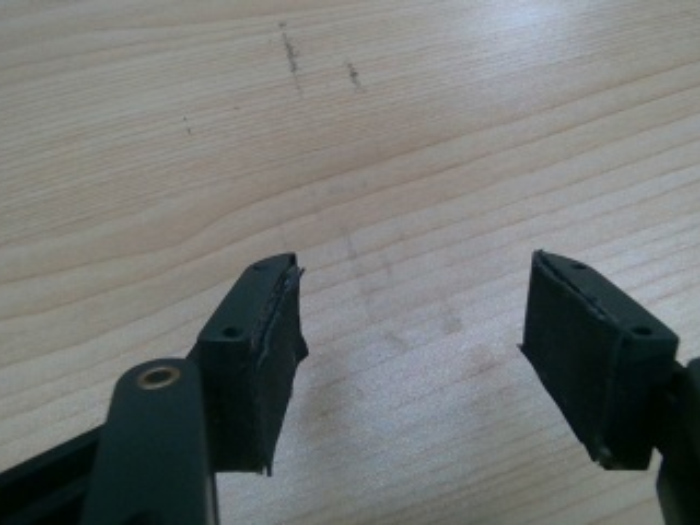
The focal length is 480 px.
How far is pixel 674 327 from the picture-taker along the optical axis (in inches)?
5.20

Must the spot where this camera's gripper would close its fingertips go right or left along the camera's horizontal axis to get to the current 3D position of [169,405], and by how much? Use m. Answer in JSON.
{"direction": "left", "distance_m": 0.037}

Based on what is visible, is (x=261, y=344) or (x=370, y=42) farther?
(x=370, y=42)

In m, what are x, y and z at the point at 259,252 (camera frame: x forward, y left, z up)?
(0.152, 0.029, 0.003)

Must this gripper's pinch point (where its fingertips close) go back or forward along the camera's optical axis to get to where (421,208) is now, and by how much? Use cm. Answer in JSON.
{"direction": "forward", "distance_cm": 4.1}

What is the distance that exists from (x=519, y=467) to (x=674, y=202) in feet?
0.33

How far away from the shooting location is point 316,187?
16.1cm

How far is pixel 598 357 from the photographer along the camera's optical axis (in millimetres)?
72

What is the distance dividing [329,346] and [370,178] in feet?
0.19

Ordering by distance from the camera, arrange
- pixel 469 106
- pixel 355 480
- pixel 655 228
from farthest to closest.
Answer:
pixel 469 106 → pixel 655 228 → pixel 355 480

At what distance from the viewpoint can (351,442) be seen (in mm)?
125

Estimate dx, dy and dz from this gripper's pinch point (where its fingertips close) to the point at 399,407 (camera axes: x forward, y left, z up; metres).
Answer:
(0.015, 0.000, -0.032)

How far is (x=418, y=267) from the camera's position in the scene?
14.5 centimetres

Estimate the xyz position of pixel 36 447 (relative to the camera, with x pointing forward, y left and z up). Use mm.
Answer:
(131, 85, -50)

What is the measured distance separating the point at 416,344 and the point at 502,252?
0.04 meters

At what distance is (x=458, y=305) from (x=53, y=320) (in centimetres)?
12.3

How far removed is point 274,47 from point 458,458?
0.16 metres

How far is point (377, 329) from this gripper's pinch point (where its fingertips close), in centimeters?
2.8

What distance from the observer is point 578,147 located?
160mm

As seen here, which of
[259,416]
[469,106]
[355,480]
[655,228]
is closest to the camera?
[259,416]

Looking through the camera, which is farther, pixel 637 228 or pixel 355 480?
pixel 637 228

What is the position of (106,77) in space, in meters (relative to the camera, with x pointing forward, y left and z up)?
(0.190, 0.096, 0.073)

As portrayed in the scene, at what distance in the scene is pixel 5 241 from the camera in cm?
16.0

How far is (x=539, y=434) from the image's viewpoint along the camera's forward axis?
0.12m

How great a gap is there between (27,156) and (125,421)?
6.15 inches

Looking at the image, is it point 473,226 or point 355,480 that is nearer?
point 355,480

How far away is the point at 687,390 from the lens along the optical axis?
0.06 meters
